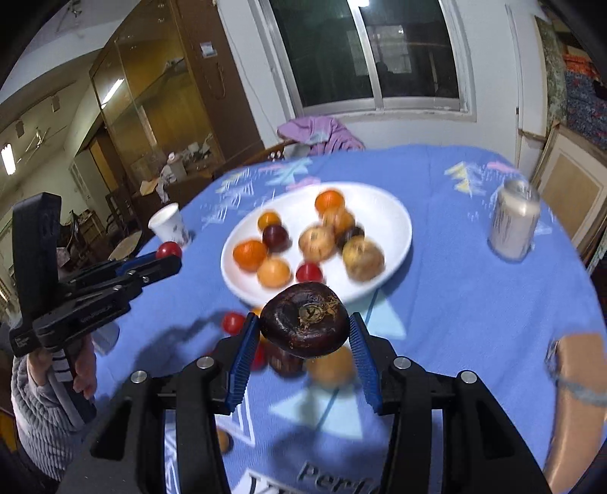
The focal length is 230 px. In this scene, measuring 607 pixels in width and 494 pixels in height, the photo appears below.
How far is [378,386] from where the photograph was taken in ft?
0.224

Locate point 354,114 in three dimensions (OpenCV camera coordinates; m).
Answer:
(0.298, -0.872, 1.197)

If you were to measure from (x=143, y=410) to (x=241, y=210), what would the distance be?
1.550 ft

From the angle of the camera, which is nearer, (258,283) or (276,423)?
(276,423)

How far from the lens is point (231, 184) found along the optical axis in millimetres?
618

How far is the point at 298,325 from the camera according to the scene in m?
0.112

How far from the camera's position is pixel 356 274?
239 mm

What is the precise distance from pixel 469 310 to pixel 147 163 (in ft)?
6.974

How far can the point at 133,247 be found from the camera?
55.34 inches

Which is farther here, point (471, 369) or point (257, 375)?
point (257, 375)

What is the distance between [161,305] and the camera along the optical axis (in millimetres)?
322

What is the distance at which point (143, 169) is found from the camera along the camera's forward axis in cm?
150.3

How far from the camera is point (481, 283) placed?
211mm

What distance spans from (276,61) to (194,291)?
4.927ft

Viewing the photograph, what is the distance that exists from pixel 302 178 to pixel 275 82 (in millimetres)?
1119

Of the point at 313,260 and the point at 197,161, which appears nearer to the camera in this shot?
the point at 313,260

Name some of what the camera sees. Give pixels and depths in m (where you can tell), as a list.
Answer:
- can [514,224]
- tabletop [474,304]: 0.197 m
- dark fruit [305,326]: 0.112 m

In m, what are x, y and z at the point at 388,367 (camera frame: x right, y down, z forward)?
(0.030, 0.039, 0.075)
